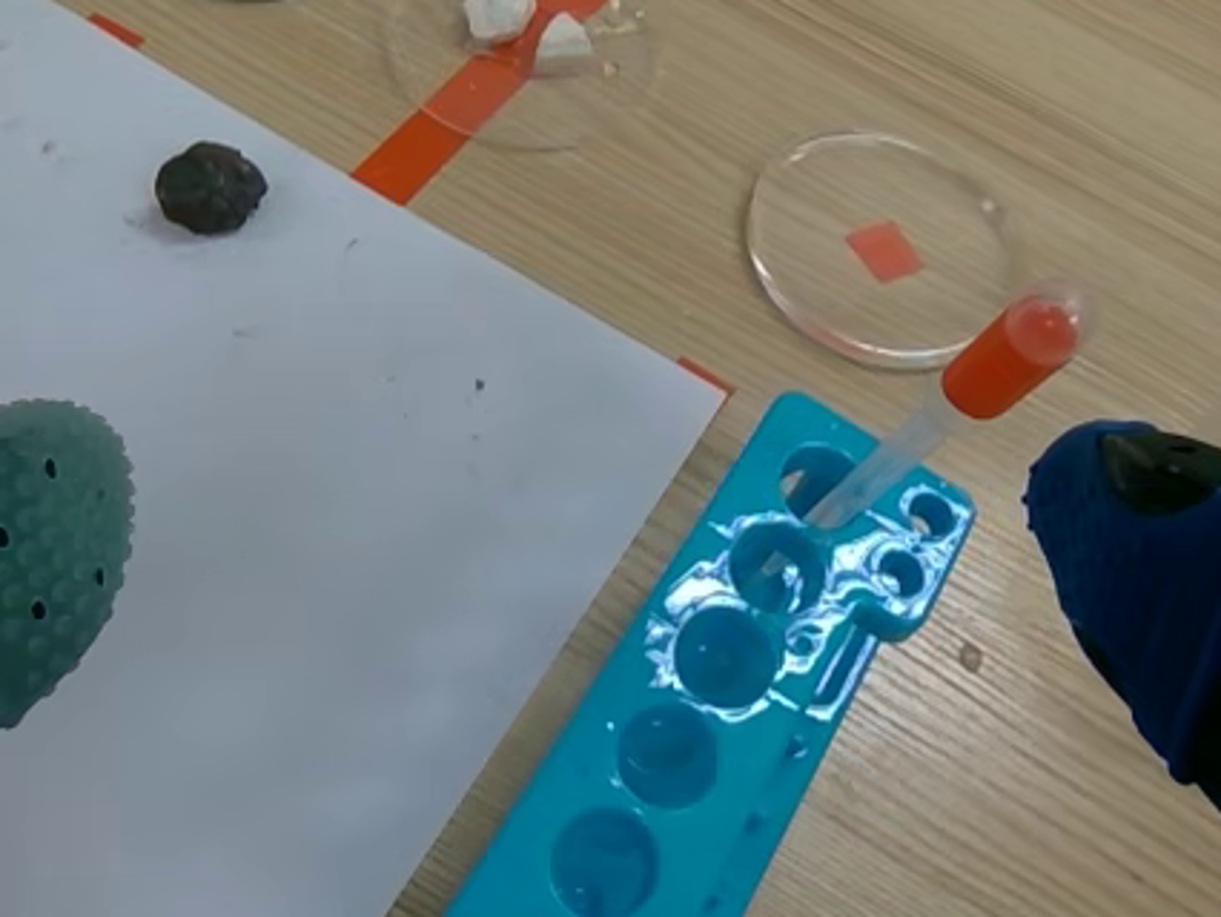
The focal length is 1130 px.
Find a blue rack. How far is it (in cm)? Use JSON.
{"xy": [700, 752], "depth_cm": 26.7}
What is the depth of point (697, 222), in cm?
36.4
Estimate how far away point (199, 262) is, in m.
0.32
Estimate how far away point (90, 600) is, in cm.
10.3
